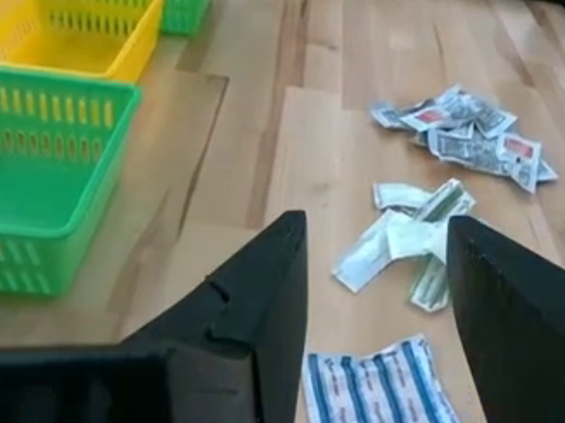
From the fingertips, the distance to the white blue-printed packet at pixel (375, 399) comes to 16.5 centimetres.
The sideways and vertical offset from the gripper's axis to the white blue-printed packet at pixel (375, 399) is 0.8 centimetres right and 13.5 centimetres down.
